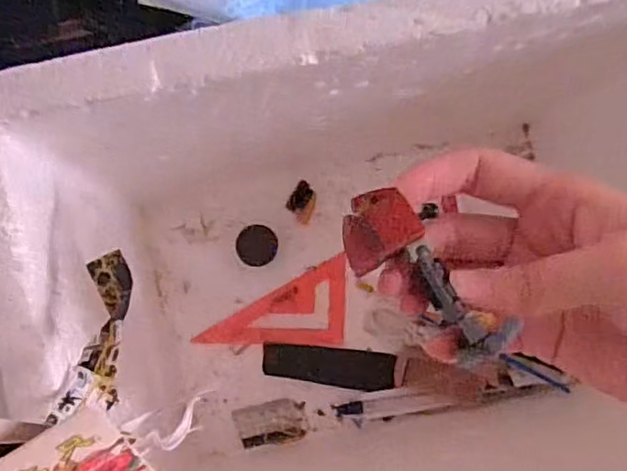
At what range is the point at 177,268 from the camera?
0.44 meters

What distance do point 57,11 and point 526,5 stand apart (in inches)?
47.49

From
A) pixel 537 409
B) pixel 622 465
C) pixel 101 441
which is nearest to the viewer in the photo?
pixel 101 441

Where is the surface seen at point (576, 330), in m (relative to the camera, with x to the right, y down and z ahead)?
(0.099, 0.037, 0.233)

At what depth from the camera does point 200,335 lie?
0.44 meters

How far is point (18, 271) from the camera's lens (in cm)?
21.3

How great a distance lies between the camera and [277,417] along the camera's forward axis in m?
0.44

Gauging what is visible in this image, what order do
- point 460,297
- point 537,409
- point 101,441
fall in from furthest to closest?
point 537,409 → point 460,297 → point 101,441

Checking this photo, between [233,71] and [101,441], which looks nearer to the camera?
[101,441]

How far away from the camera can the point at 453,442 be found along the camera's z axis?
37.7 centimetres

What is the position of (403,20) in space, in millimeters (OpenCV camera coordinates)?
(31, -75, 231)

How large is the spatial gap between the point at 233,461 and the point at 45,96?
287 millimetres

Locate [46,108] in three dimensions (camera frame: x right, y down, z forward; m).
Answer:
(-0.096, -0.044, 0.220)

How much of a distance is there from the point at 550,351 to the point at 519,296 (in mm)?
46

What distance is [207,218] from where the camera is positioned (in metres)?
0.45

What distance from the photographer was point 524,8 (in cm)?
23.5

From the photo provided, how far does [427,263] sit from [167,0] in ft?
3.07

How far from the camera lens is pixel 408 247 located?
211 millimetres

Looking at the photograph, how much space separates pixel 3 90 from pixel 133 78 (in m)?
0.05

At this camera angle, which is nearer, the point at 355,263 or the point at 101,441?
the point at 101,441

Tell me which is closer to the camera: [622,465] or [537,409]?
[622,465]

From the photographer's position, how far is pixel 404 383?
17.25 inches

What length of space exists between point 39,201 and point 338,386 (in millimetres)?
271
